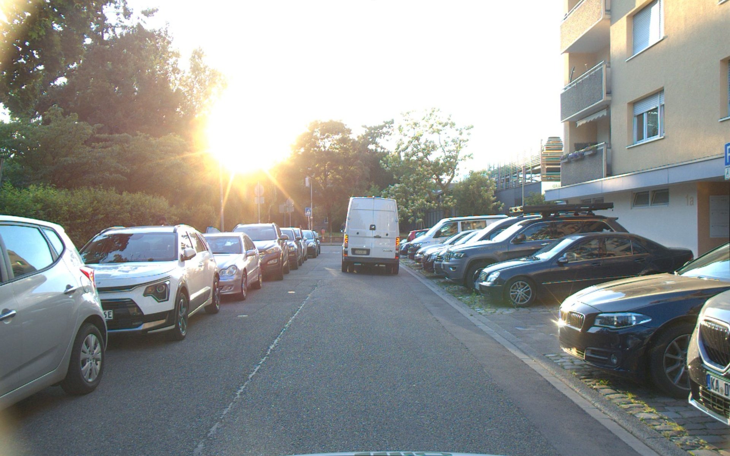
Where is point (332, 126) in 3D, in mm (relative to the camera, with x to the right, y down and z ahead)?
(-4972, -12138, 79714)

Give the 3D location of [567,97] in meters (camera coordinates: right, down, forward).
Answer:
(8.10, -4.98, 25.36)

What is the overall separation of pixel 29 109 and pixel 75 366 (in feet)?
34.2

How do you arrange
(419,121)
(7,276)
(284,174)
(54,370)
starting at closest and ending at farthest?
(7,276)
(54,370)
(419,121)
(284,174)

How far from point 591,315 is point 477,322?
15.0ft

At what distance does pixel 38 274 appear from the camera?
196 inches

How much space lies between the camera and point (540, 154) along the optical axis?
60.7 m

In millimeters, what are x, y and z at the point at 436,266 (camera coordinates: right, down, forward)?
(1941, 1191, 18218)

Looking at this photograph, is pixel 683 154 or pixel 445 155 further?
pixel 445 155

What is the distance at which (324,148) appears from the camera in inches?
3109

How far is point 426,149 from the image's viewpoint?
57168 mm

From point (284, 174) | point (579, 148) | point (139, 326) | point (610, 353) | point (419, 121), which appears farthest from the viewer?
point (284, 174)

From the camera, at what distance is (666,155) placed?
17912mm

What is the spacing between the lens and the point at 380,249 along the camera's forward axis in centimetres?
2079

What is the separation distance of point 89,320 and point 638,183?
16571 mm

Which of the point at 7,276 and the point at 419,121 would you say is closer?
the point at 7,276

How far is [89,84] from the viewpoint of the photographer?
4143 cm

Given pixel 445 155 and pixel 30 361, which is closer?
pixel 30 361

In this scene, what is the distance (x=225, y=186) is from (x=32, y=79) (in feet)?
91.3

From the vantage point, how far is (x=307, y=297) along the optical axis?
1367cm

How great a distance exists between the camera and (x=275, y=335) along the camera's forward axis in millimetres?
8681

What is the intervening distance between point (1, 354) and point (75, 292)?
1166mm

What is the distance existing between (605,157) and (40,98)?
57.3ft
